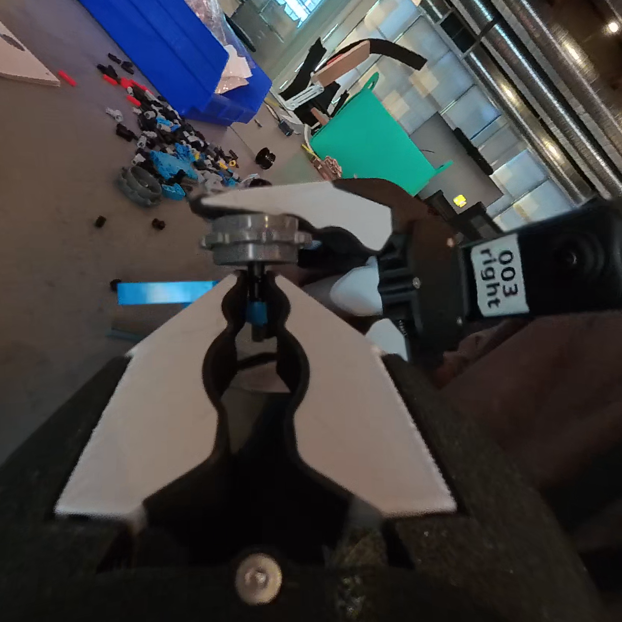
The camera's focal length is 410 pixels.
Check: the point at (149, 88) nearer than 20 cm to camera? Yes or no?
no

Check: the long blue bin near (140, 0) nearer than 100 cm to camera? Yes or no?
yes

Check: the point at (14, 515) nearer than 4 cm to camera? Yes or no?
no

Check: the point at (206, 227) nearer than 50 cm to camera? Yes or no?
yes

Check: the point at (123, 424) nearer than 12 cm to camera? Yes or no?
yes

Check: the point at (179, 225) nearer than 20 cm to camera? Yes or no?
no

